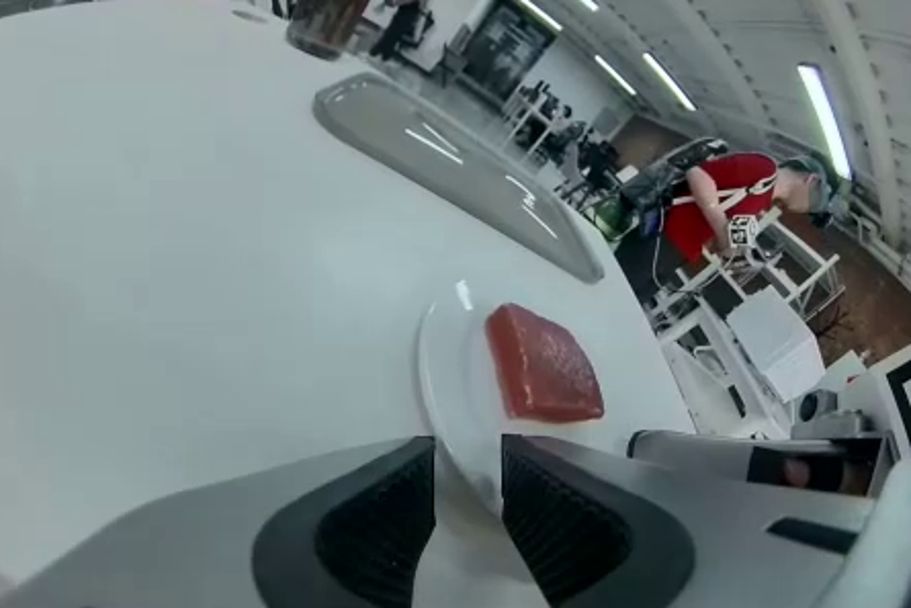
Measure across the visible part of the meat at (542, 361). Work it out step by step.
Actual size ~ 6.2 cm
Opposite edges: (529, 310), (558, 423)
Size in pixels = sqrt((558 - 529)**2 + (423 - 310)**2) = 117 px
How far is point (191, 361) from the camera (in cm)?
7.5
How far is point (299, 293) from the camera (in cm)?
11.7
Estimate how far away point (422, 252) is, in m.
0.187
